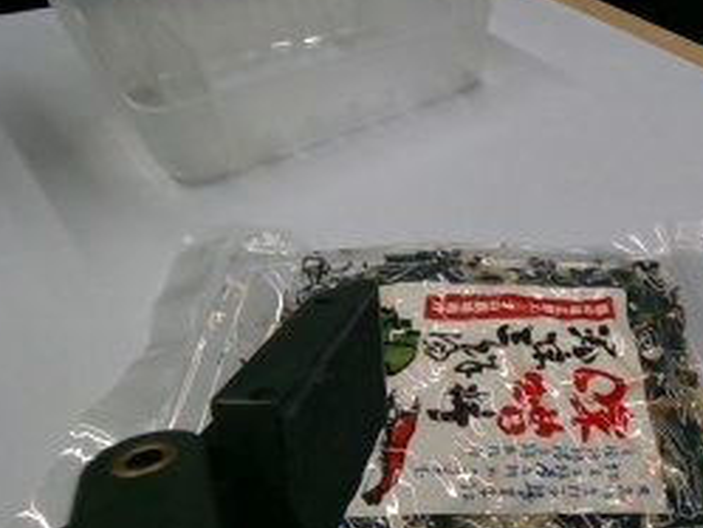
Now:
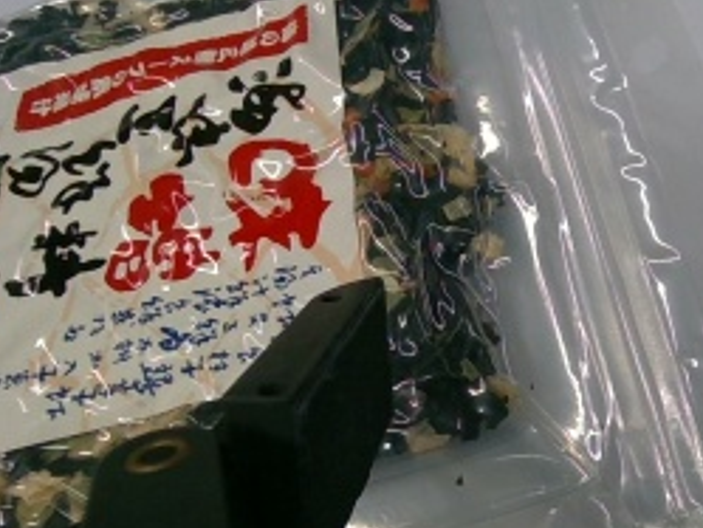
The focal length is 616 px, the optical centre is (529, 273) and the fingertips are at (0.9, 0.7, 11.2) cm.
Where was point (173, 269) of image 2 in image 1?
[539, 430]
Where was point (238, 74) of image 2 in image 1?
[574, 326]
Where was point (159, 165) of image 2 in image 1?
[525, 365]
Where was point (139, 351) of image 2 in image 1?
[523, 473]
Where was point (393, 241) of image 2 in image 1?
[673, 447]
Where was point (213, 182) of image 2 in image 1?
[560, 384]
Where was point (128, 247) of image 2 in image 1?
[510, 409]
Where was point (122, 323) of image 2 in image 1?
[510, 453]
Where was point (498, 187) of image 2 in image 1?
out of view
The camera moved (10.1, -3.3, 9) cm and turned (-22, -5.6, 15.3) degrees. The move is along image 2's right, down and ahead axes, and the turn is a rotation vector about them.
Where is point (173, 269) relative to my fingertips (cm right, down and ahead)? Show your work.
Same point in image 1: (539, 430)
Lens distortion: small
Corrected for the turn = (539, 430) rotated by (22, 5.6, -15.3) degrees = (608, 176)
Shift in x = 608 - 173 = 435 px
Pixels from centre = 608 - 529 = 79 px
Depth = (focal length * move right - pixels from centre * move ahead) / shift = (616 * 10.1 - 79 * 9) / 435 = (6221.6 - 711) / 435 = 5510.6 / 435 = 12.7 cm
Right of the camera = (x - centre x) * depth / focal length = (173 - 529) * 12.7 / 616 = -7.3 cm
Down from the camera = (y - centre y) * depth / focal length = (269 - 273) * 12.7 / 616 = -0.1 cm
From the fingertips = (right, down, depth) - fingertips = (-7.3, -0.1, 12.7) - (0.9, 0.7, 11.2) = (-8.2, -0.8, 1.5) cm
Is that point where the fingertips would close? no
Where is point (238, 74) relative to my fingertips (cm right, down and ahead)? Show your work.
Same point in image 1: (574, 326)
Lens distortion: small
Corrected for the turn = (574, 326) rotated by (22, 5.6, -15.3) degrees = (619, 62)
Shift in x = 619 - 238 = 381 px
Pixels from centre = 619 - 529 = 90 px
Depth = (focal length * move right - pixels from centre * move ahead) / shift = (616 * 10.1 - 90 * 9) / 381 = (6221.6 - 810) / 381 = 5411.6 / 381 = 14.2 cm
Right of the camera = (x - centre x) * depth / focal length = (238 - 529) * 14.2 / 616 = -6.7 cm
Down from the camera = (y - centre y) * depth / focal length = (74 - 273) * 14.2 / 616 = -4.6 cm
From the fingertips = (right, down, depth) - fingertips = (-6.7, -4.6, 14.2) - (0.9, 0.7, 11.2) = (-7.6, -5.3, 3.0) cm
Is that point where the fingertips would close? no
